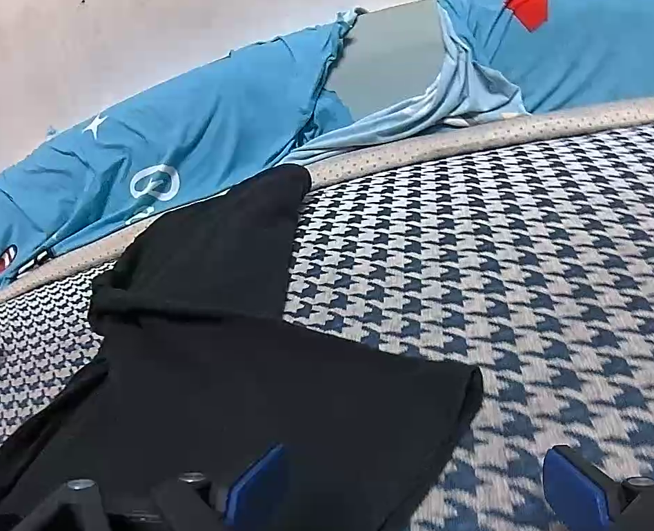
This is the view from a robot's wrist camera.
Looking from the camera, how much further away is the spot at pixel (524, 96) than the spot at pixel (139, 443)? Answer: 24.3 centimeters
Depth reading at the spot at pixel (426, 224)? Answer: 38.1 centimeters
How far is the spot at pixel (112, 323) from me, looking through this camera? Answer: 35.6 centimeters
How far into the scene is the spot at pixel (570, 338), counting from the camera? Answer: 23.0 centimeters
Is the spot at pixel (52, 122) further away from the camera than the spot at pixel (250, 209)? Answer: yes
